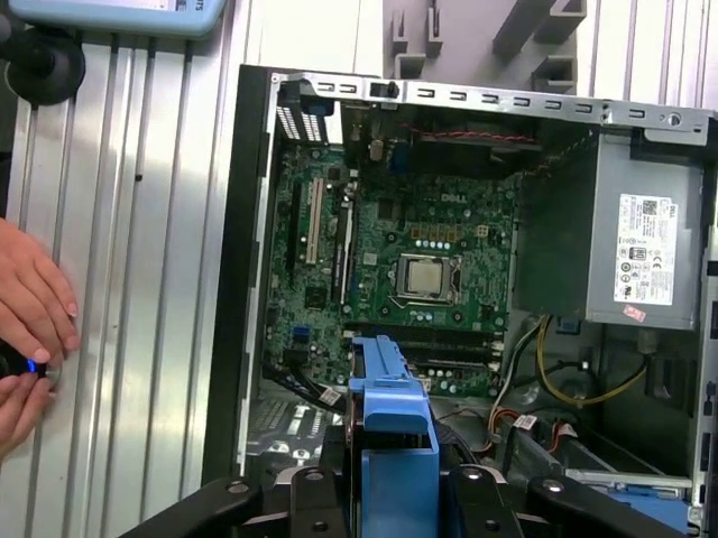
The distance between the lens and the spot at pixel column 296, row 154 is 45.8 cm.
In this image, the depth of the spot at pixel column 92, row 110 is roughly 47.6 cm.
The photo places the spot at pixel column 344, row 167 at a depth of 45.8 cm.
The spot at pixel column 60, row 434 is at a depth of 46.8 cm.
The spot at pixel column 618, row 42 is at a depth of 48.2 cm.
